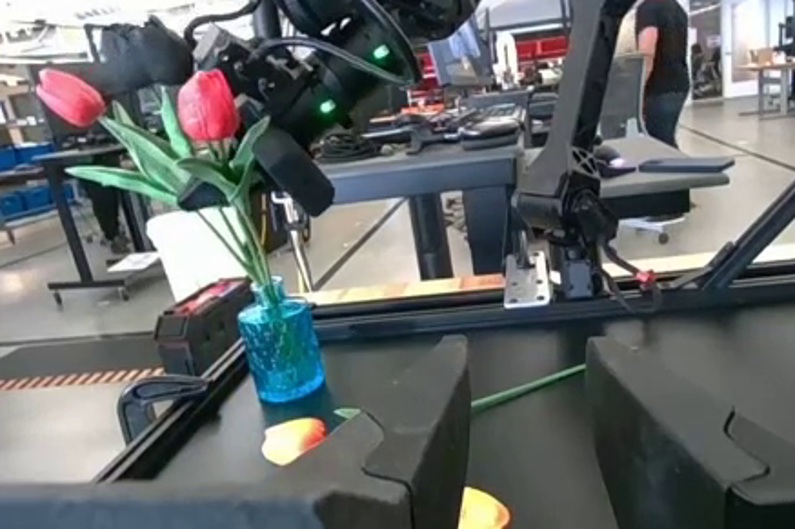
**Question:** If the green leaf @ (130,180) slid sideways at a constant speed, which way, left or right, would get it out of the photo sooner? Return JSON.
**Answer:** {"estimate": "left"}

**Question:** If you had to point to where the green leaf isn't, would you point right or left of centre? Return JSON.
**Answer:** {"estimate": "right"}

